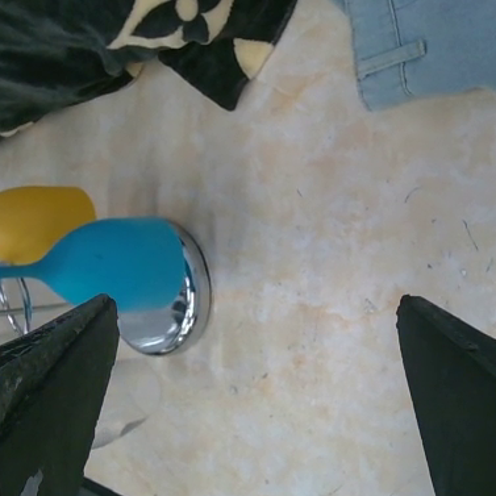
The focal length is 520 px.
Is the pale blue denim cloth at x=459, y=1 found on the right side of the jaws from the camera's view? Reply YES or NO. YES.
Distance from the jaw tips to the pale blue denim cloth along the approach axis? 275 mm.
